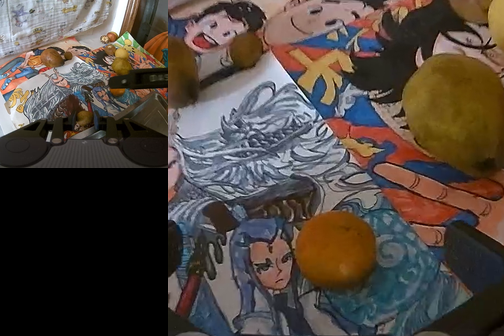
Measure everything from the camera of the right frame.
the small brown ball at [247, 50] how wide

28 mm

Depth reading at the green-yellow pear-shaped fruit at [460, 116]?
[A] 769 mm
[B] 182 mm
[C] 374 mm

B

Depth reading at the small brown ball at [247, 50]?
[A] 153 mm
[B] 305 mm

B

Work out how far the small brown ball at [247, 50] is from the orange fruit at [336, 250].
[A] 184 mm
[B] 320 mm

A

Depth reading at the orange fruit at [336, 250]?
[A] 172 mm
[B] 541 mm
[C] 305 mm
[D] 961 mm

A

